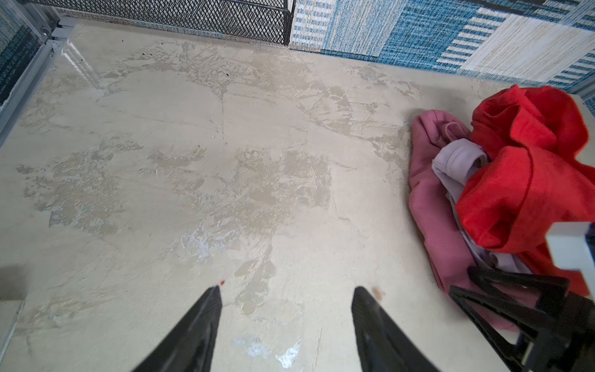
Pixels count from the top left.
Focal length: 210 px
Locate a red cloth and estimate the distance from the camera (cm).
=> (531, 167), 22.3 cm
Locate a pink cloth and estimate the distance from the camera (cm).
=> (428, 206), 29.7 cm
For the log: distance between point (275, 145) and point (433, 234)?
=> roughly 24.9 cm
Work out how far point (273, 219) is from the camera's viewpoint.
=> The camera is 27.8 cm from point (273, 219).
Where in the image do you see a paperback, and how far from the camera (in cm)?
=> I don't see the paperback anywhere in the frame.
